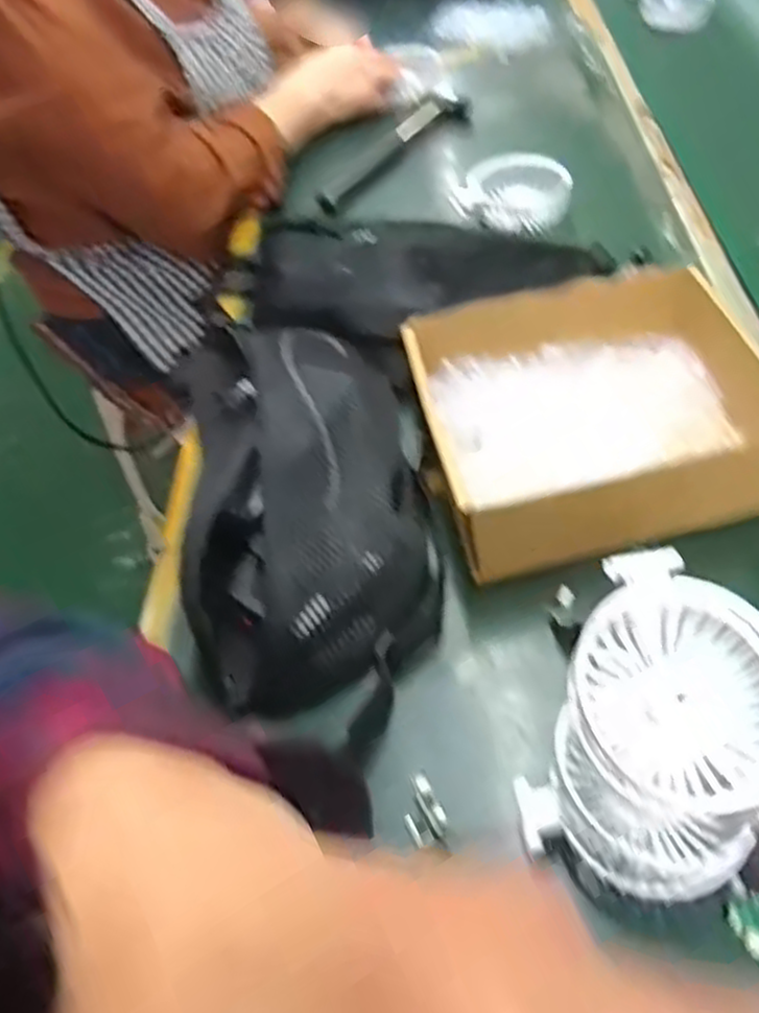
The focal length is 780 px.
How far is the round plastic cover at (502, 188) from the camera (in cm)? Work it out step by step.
Edges: (449, 187), (570, 203)
Physical span: about 11.1 cm
Apparent span = sqrt((570 - 449)^2 + (203 - 187)^2) = 122 px
Depth = focal length * physical span / apparent span = 780 * 11.1 / 122 = 71.0 cm
